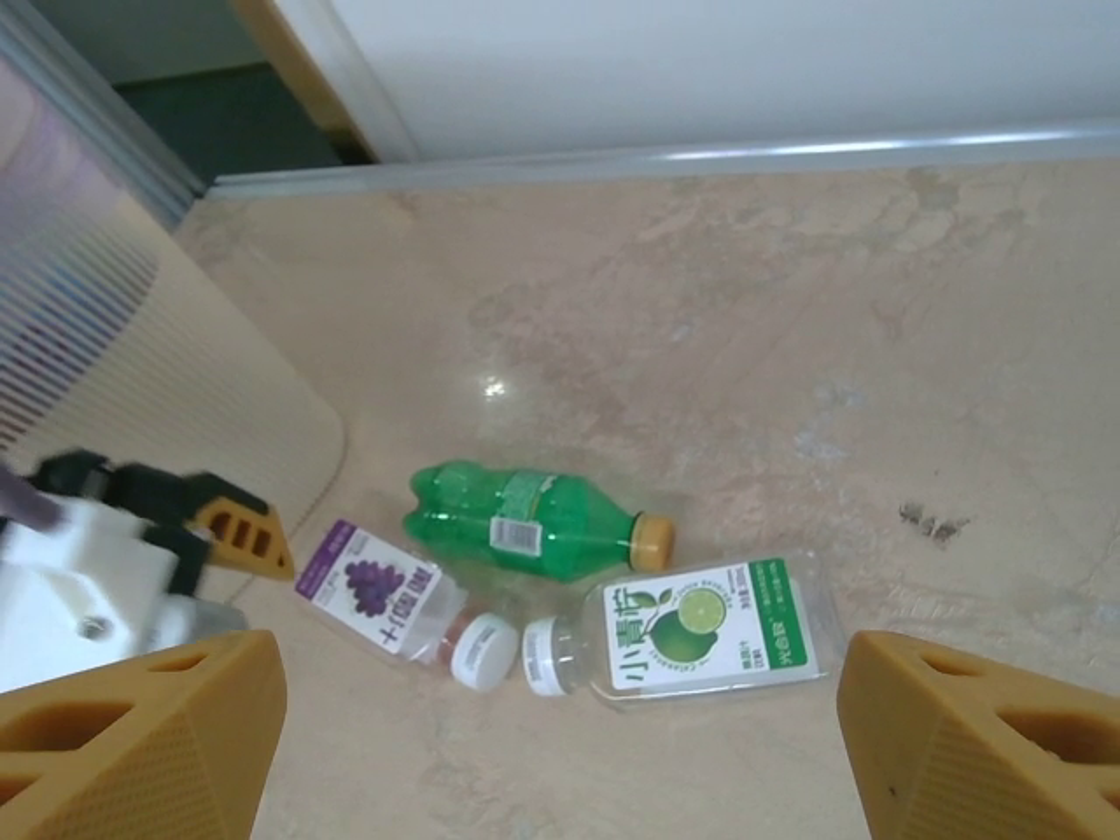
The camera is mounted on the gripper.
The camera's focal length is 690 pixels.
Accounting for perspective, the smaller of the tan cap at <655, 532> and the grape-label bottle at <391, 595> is the tan cap.
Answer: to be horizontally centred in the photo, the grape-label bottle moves right.
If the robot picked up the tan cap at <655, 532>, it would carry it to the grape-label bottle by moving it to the left in the frame.
